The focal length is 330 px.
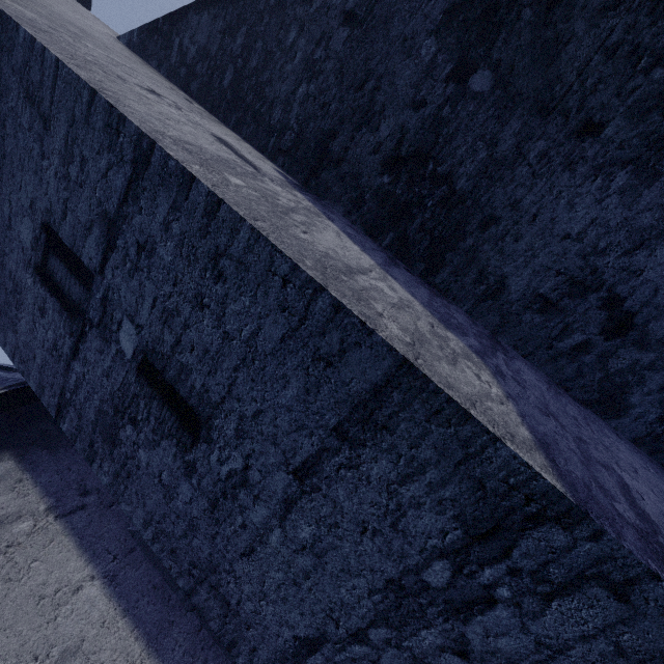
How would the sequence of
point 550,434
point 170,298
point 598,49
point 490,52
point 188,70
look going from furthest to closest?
point 188,70
point 490,52
point 598,49
point 170,298
point 550,434

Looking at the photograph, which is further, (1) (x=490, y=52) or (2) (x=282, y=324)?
(1) (x=490, y=52)

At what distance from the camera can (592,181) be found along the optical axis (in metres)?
3.18

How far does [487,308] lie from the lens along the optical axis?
3.82 m

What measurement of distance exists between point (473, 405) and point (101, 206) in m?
3.16

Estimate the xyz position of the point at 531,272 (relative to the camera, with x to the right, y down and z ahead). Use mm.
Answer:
(2138, -639, 3555)

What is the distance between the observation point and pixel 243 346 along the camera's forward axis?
2.33 m

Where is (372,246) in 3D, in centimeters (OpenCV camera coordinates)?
(48, -101, 390)

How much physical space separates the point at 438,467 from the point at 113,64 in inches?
200

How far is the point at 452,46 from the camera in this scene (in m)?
3.42

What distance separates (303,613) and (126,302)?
2.89 metres

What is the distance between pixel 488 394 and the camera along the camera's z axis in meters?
2.11

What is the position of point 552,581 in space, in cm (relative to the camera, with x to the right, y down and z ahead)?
(113, 128, 171)

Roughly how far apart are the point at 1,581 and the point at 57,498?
84 cm

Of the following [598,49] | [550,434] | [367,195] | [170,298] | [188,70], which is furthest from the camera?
[188,70]

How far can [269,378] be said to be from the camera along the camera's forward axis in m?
2.28

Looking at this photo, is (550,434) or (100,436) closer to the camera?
(550,434)

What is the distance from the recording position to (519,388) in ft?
8.66

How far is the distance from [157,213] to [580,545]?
3257 mm

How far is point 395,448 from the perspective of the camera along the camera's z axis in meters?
1.96

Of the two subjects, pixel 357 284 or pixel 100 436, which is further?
pixel 100 436

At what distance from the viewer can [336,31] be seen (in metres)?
3.95

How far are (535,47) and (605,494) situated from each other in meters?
3.66
